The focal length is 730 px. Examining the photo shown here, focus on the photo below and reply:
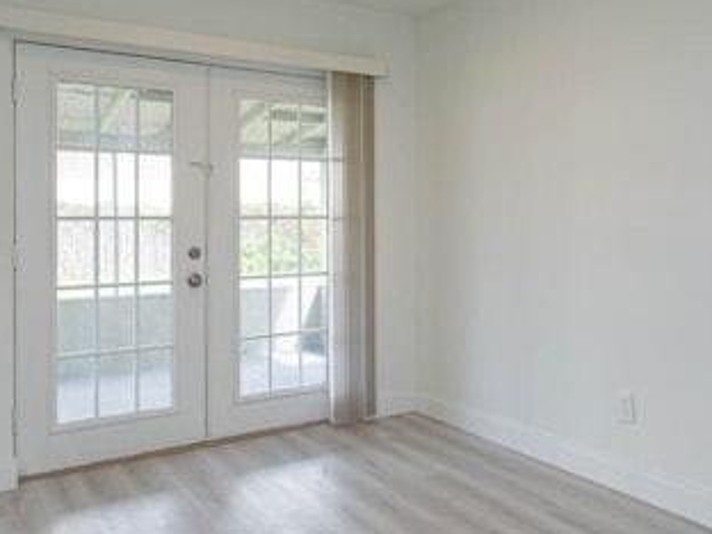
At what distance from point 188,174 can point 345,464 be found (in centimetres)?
174

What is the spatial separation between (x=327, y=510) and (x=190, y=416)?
1.21 meters

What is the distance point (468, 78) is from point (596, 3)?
1013 millimetres

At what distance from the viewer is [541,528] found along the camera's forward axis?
294cm

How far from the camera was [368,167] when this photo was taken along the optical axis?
14.6ft

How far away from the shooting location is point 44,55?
11.9 ft

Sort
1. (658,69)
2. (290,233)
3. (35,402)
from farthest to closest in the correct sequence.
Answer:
(290,233) > (35,402) > (658,69)

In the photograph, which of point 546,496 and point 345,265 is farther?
point 345,265

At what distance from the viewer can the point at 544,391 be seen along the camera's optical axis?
3.72 meters

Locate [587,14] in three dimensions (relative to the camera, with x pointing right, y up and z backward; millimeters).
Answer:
(1119, 1216, -3341)

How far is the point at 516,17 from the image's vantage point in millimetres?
3780

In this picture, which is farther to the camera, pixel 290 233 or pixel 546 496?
pixel 290 233

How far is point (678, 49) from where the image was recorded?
290 cm

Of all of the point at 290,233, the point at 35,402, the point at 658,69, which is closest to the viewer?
the point at 658,69

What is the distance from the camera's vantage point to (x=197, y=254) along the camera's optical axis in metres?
4.04

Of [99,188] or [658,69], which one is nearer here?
[658,69]

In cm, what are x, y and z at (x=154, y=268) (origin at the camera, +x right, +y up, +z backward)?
(-104, 0, -394)

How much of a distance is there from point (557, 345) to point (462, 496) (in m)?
0.89

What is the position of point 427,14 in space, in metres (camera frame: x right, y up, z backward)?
(0.46, 1.60, -4.50)

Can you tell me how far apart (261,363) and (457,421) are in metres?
1.21

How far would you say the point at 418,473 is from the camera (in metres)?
3.60

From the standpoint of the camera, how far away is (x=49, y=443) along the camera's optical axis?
12.3ft

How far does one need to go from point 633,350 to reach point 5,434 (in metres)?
2.92
